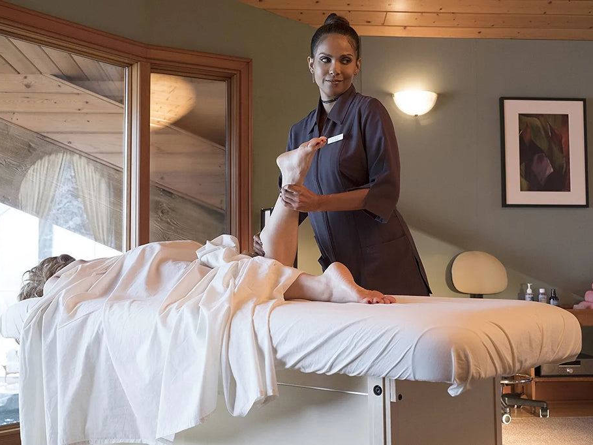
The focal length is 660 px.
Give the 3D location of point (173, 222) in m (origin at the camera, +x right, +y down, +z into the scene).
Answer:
(-0.69, 0.00, 3.68)

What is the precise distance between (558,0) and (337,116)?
2.75 metres

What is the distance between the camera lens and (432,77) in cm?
437

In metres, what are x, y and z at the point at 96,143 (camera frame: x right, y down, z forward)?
(-1.03, -0.41, 3.40)

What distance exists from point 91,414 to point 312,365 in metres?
0.64

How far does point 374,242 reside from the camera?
195cm

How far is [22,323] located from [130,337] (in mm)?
570

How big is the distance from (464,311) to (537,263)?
3.34 m

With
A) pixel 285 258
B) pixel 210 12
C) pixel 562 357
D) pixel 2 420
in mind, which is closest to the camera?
pixel 562 357

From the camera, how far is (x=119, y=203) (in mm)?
3497

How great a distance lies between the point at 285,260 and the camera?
1.92 meters

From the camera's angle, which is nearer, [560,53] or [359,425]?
[359,425]

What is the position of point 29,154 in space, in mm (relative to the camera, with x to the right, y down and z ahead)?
(-1273, -325, 3142)

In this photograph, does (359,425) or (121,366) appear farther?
(121,366)

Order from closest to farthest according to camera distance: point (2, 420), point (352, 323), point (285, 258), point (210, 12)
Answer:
point (352, 323) → point (285, 258) → point (2, 420) → point (210, 12)

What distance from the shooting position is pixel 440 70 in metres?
4.37

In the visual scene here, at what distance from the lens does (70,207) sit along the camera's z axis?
3260 millimetres

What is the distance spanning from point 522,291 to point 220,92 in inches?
90.4

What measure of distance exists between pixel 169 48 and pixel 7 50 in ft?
2.85

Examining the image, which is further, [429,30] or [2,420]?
[429,30]

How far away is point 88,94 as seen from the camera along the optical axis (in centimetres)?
336

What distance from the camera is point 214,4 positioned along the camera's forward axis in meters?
3.82

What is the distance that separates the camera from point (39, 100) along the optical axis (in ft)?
10.4
